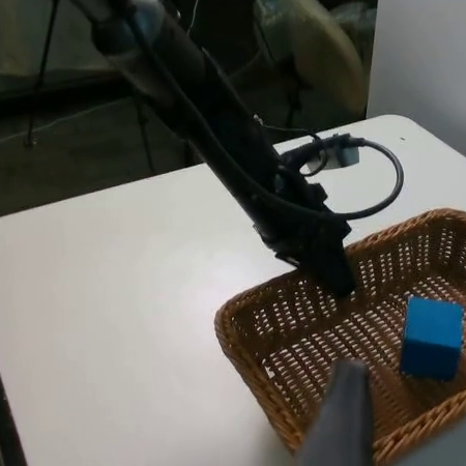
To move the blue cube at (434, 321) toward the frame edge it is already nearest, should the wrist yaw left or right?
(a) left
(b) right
(a) left
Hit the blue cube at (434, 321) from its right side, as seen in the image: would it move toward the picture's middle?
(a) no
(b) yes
(b) yes
